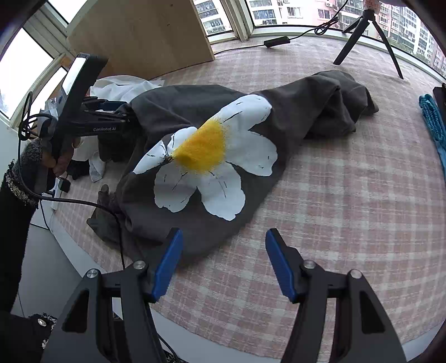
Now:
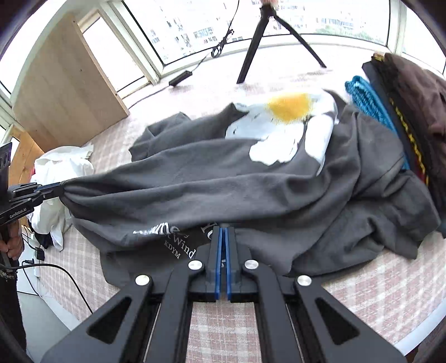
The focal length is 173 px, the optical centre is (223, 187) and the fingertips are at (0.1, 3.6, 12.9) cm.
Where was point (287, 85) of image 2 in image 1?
[374, 81]
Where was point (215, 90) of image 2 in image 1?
[313, 62]
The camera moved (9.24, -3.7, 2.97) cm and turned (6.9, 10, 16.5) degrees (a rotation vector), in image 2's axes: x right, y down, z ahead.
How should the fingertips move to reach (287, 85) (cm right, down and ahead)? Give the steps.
Match in image 1: (374, 81)
Lens distortion: too large to triangulate
Depth by eye: about 24.2 cm
Right of the camera: about 10.9 cm
Down from the camera: about -17.1 cm
Offset = (right, down, depth) - fingertips = (10.9, -17.1, 24.2) - (0.1, 3.6, 12.9) = (10.8, -20.7, 11.3) cm
Would the fingertips close on that exact spot? no
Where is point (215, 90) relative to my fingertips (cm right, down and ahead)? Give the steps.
Match in image 1: (313, 62)
Lens distortion: too large to triangulate
Depth by eye: about 27.8 cm
Right of the camera: about -1.3 cm
Down from the camera: about -17.5 cm
Offset = (right, down, depth) - fingertips = (-1.3, -17.5, 27.8) - (0.1, 3.6, 12.9) = (-1.4, -21.1, 14.9) cm
Would the fingertips close on that exact spot? no
